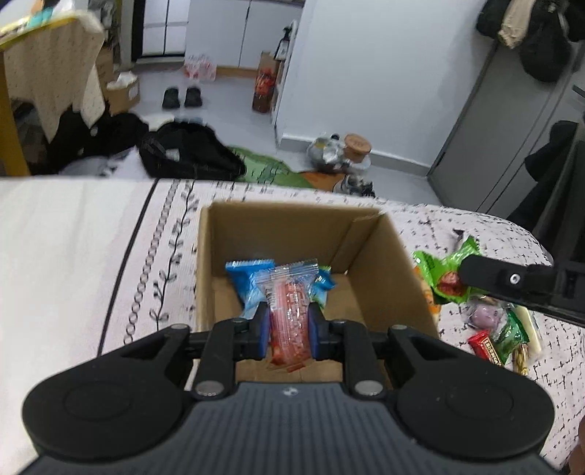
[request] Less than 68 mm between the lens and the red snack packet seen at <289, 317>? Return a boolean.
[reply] false
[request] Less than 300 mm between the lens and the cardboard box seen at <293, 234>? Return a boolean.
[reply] true
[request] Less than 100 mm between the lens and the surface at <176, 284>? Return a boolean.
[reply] false
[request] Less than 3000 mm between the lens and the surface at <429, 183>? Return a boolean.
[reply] true
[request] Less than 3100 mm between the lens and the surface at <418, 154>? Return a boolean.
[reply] true
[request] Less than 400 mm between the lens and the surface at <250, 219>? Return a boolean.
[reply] true
